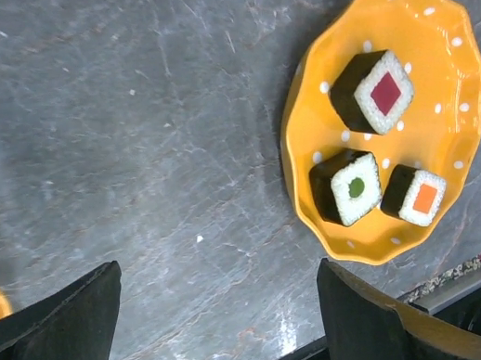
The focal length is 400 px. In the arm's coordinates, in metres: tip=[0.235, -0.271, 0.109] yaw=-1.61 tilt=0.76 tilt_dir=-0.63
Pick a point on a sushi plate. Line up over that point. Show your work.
Sushi plate: at (419, 27)
Going straight down, the gripper lands at: (141, 215)
Gap right in the picture ≈ 0.203 m
Gap up in the picture ≈ 0.117 m
Picture right, in the arm's axes = (cos(yaw), sin(yaw)) = (cos(-1.61), sin(-1.61)) = (-0.039, -0.999)
Picture up, in the arm's axes = (-sin(yaw), cos(yaw)) = (0.999, -0.039)
Move = gap right * picture right + gap up * picture up = 0.203 * (-0.039, -0.999) + 0.117 * (0.999, -0.039) = (0.109, -0.207) m
Target = tip + move = (0.235, -0.271) + (0.109, -0.207) = (0.344, -0.478) m
Distance to move = sqrt(0.109^2 + (-0.207)^2) = 0.234 m
Lined up to begin with (within 0.02 m)? 0.234 >= 0.02, so no
